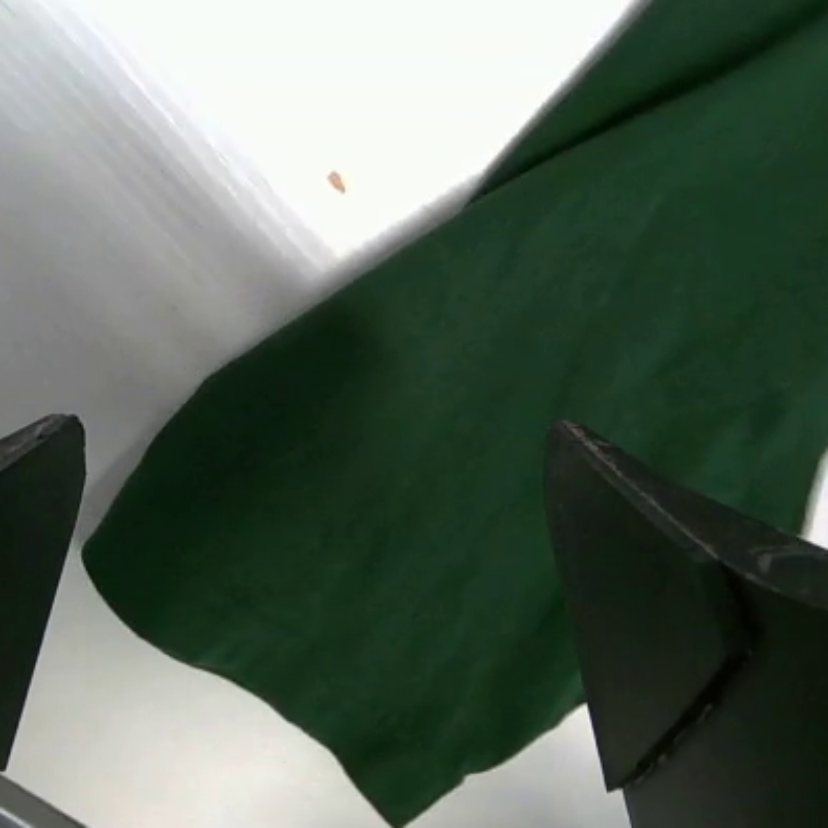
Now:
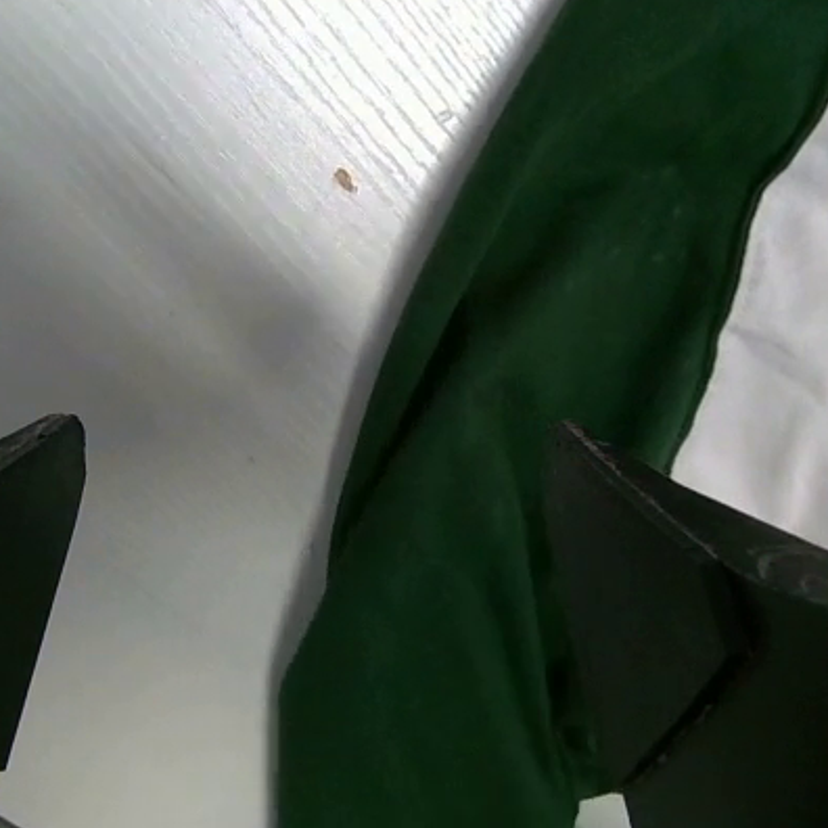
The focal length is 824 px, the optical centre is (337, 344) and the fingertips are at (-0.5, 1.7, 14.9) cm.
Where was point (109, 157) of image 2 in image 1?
[115, 162]
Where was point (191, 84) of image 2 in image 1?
[192, 95]
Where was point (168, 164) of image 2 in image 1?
[169, 167]
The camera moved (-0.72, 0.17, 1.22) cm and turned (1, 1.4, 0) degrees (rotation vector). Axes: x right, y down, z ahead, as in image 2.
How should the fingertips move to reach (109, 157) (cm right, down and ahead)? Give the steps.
Match in image 1: (115, 162)
Lens distortion: small
Without the rotation = (115, 162) rotated by (-1, -1.4, 0) degrees = (94, 176)
Shift in y = 176 - 157 = 19 px
Pixels from centre = 176 - 344 = -168 px
Depth = (focal length × move down - pixels from centre × move ahead) / shift = (824 × 0.17 - (-168) × 1.22) / 19 = (140.08 - (-204.96)) / 19 = 345.04 / 19 = 18.2 cm
Right of the camera = (x - centre x) × depth / focal length = (109 - 337) × 18.2 / 824 = -5.0 cm
Down from the camera = (y - centre y) × depth / focal length = (157 - 344) × 18.2 / 824 = -4.1 cm
From the fingertips = (right, down, depth) - fingertips = (-5.0, -4.1, 18.2) - (-0.5, 1.7, 14.9) = (-4.5, -5.8, 3.3) cm
Between the fingers? no
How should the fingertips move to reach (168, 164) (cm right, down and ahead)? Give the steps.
Match in image 1: (169, 167)
Lens distortion: small
Without the rotation = (169, 167) rotated by (-1, -1.4, 0) degrees = (149, 181)
Shift in x = 149 - 168 = -19 px
Pixels from centre = 149 - 337 = -188 px
Depth = (focal length × move right - pixels from centre × move ahead) / shift = (824 × (-0.72) - (-188) × 1.22) / (-19) = (-593.28 - (-229.36)) / (-19) = -363.92 / (-19) = 19.2 cm
Right of the camera = (x - centre x) × depth / focal length = (168 - 337) × 19.2 / 824 = -3.9 cm
Down from the camera = (y - centre y) × depth / focal length = (164 - 344) × 19.2 / 824 = -4.2 cm
From the fingertips = (right, down, depth) - fingertips = (-3.9, -4.2, 19.2) - (-0.5, 1.7, 14.9) = (-3.4, -5.9, 4.3) cm
Between the fingers? no
